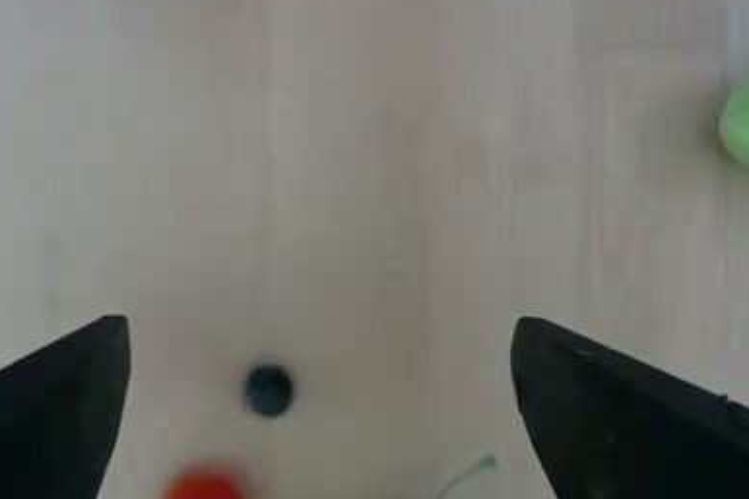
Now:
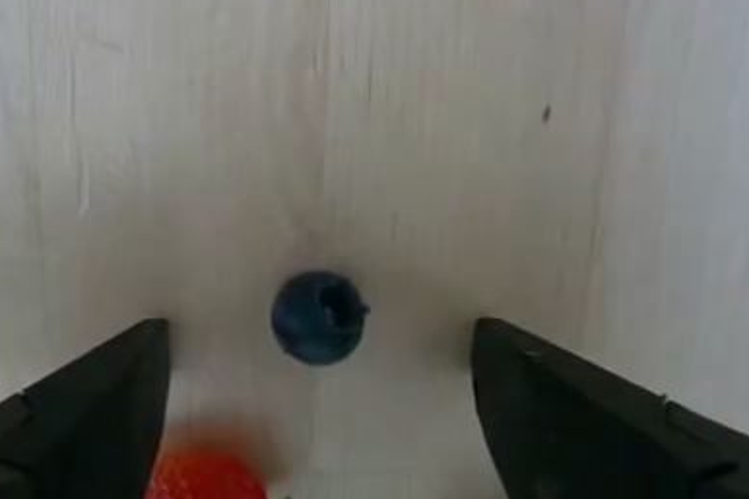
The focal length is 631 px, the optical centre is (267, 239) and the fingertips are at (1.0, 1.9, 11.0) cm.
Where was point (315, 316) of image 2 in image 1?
[267, 388]
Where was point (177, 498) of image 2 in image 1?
out of view
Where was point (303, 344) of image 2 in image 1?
[260, 405]
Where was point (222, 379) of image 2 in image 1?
[212, 434]
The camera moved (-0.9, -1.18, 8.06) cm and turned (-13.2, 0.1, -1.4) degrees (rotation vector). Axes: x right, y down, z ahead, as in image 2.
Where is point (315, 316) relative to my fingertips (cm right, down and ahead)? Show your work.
Same point in image 1: (267, 388)
Lens distortion: small
Corrected for the turn = (267, 388) rotated by (13.2, -0.1, 1.4) degrees = (264, 240)
Shift in y = 240 - 316 = -76 px
Pixels from centre = 240 - 239 = 1 px
Depth = (focal length * move down - pixels from centre * move ahead) / shift = (631 * (-1.18) - 1 * 8.06) / (-76) = (-744.58 - 8.06) / (-76) = -752.64 / (-76) = 9.9 cm
Right of the camera = (x - centre x) * depth / focal length = (315 - 267) * 9.9 / 631 = 0.8 cm
Down from the camera = (y - centre y) * depth / focal length = (316 - 239) * 9.9 / 631 = 1.2 cm
Offset = (right, down, depth) - fingertips = (0.8, 1.2, 9.9) - (1.0, 1.9, 11.0) = (-0.2, -0.7, -1.1) cm
Between the fingers? maybe
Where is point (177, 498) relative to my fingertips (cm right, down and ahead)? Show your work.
Same point in image 1: out of view, so can't triangulate
Depth: about 10.3 cm
Right of the camera = (x - centre x) * depth / focal length = (177 - 267) * 10.3 / 631 = -1.5 cm
Down from the camera = (y - centre y) * depth / focal length = (498 - 239) * 10.3 / 631 = 4.2 cm
Offset = (right, down, depth) - fingertips = (-1.5, 4.2, 10.3) - (1.0, 1.9, 11.0) = (-2.5, 2.3, -0.7) cm
Between the fingers? no
